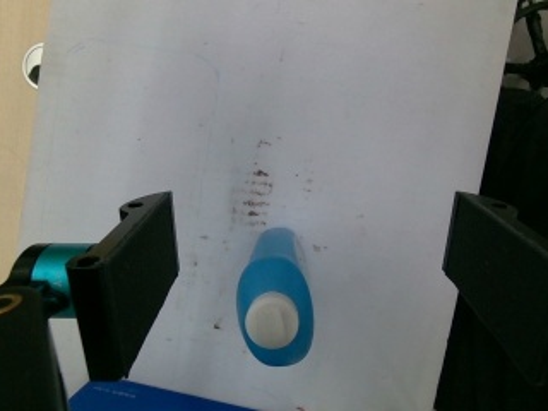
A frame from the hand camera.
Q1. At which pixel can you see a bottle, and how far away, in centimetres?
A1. (276, 297), 23 cm

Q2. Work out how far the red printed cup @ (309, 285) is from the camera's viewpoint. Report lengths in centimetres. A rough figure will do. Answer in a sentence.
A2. I can't tell, because I don't see any red printed cup.

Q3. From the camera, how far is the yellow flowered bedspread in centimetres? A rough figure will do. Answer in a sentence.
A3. I don't see the yellow flowered bedspread anywhere in the frame.

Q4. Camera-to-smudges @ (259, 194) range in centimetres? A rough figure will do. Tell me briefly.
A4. Its depth is about 42 cm.

